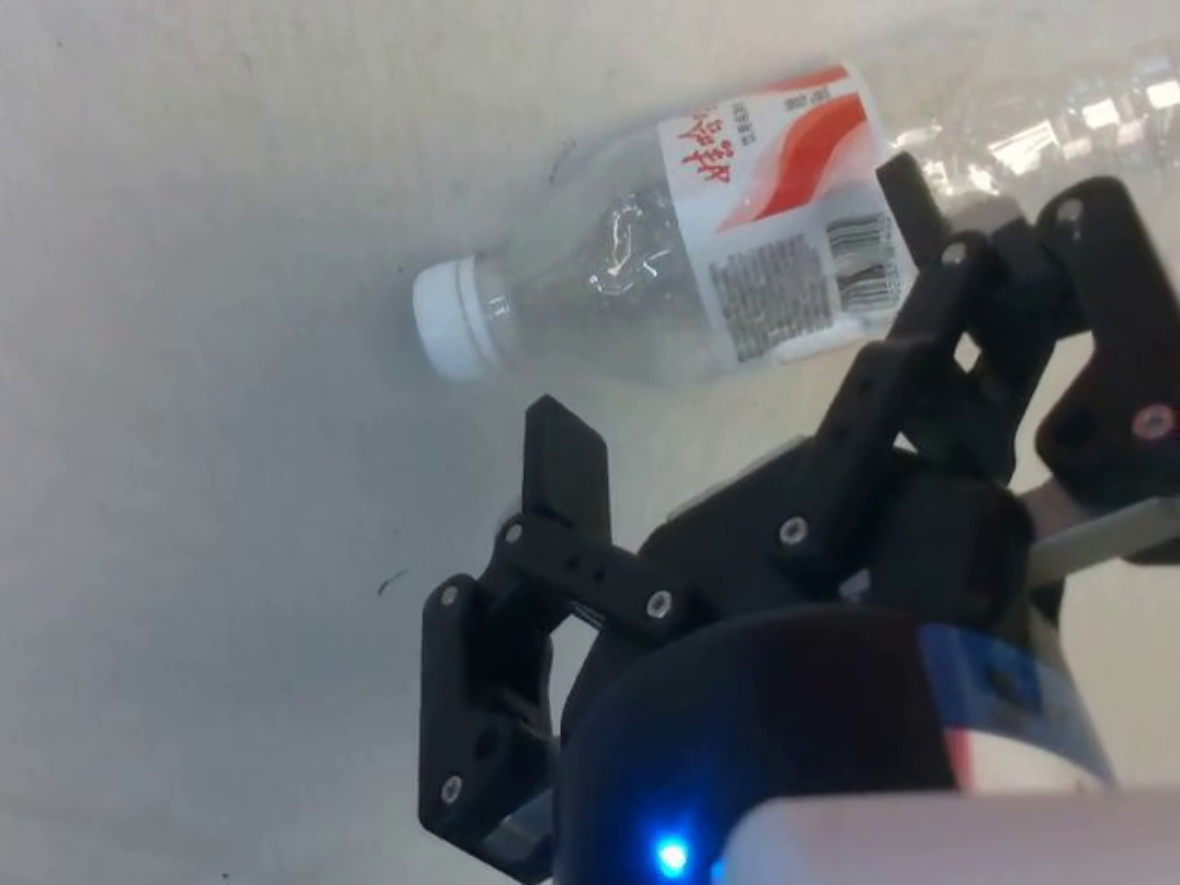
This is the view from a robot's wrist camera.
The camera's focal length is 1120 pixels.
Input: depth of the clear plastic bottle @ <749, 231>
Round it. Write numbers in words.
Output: Twenty-five centimetres.
